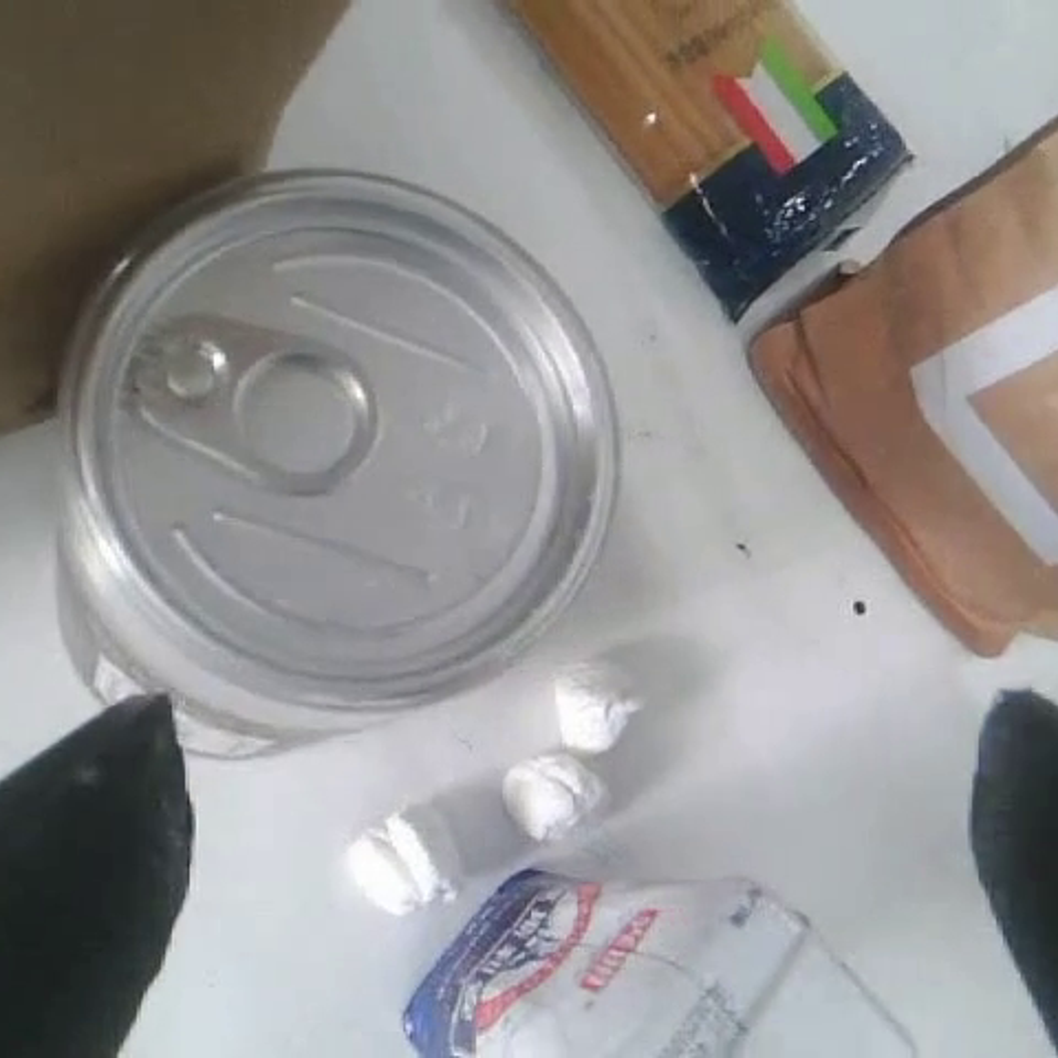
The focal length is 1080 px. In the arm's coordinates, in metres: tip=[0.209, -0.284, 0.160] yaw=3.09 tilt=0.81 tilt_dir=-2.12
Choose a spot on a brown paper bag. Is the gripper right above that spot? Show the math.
Brown paper bag: pixel (1037, 397)
Spot straight below the gripper: (281, 813)
Gap right in the picture ≈ 0.152 m
Gap up in the picture ≈ 0.097 m
Picture right, in the arm's axes = (cos(yaw), sin(yaw)) = (cos(3.09), sin(3.09)) = (-0.999, 0.052)
Picture up, in the arm's axes = (-sin(yaw), cos(yaw)) = (-0.052, -0.999)
Move = gap right × picture right + gap up × picture up = 0.152 × (-0.999, 0.052) + 0.097 × (-0.052, -0.999) = (-0.157, -0.089) m
New position = tip + move = (0.209, -0.284) + (-0.157, -0.089) = (0.052, -0.373) m
Distance to move = √((-0.157)² + (-0.089)²) = 0.180 m
Lined up (within 0.02 m)? 0.180 ≥ 0.02, so no
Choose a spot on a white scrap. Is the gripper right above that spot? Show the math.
White scrap: pixel (556, 794)
Spot straight below the gripper: (281, 813)
Gap right in the picture ≈ 0.060 m
Gap up in the picture ≈ 0.005 m
Picture right, in the arm's axes = (cos(yaw), sin(yaw)) = (cos(3.09), sin(3.09)) = (-0.999, 0.052)
Picture up, in the arm's axes = (-sin(yaw), cos(yaw)) = (-0.052, -0.999)
Move = gap right × picture right + gap up × picture up = 0.060 × (-0.999, 0.052) + 0.005 × (-0.052, -0.999) = (-0.060, -0.002) m
New position = tip + move = (0.209, -0.284) + (-0.060, -0.002) = (0.149, -0.286) m
Distance to move = √((-0.060)² + (-0.002)²) = 0.060 m
Lined up (within 0.02 m)? 0.060 ≥ 0.02, so no
